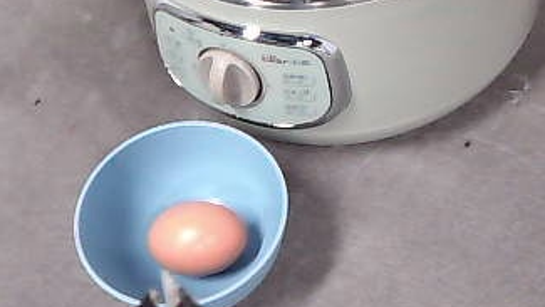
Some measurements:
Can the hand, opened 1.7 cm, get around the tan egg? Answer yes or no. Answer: No.
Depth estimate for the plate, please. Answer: 45.0 cm.
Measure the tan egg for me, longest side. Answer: 5.9 cm.
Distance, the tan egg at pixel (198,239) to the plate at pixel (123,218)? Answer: 5.4 cm.
